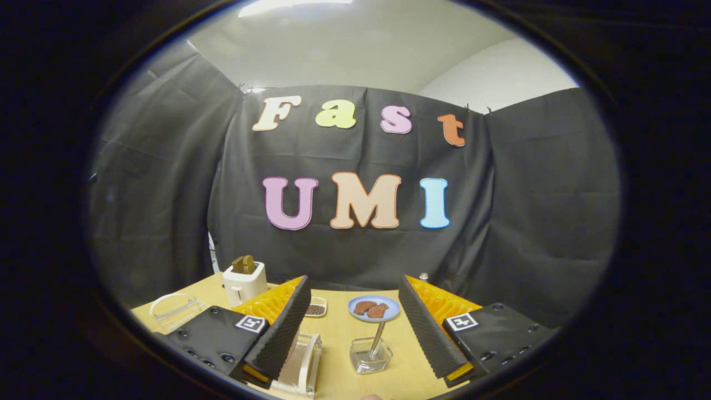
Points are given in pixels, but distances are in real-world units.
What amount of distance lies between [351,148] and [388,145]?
0.694 feet

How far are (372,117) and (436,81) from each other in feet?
6.255

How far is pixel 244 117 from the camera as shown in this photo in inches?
35.71

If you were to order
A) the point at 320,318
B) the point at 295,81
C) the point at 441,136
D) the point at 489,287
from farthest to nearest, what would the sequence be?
the point at 295,81 → the point at 441,136 → the point at 489,287 → the point at 320,318

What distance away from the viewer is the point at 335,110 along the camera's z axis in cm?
97.5

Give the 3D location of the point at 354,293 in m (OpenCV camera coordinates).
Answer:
(-0.018, 0.451, 0.750)

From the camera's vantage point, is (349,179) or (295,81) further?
(295,81)

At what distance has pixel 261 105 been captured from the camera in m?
0.934

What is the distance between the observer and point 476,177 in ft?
3.095

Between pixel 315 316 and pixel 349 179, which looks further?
pixel 349 179

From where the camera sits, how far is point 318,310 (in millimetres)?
560

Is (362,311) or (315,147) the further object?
(315,147)

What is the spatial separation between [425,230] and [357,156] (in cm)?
58.2

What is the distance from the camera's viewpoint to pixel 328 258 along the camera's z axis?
89.0 centimetres

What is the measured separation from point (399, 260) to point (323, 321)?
53.2 cm

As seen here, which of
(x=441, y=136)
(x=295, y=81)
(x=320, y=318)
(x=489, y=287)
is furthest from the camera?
(x=295, y=81)

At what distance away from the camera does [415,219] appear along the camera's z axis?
923 millimetres

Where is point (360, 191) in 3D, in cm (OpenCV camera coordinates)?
(1.1, -9.3, 92.4)

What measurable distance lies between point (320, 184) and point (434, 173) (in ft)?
2.114

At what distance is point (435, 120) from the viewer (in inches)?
39.92

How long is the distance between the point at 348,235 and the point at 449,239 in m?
0.550

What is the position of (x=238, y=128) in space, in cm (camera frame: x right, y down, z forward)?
(-79.2, -59.9, 89.8)

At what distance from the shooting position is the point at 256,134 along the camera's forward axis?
918 mm
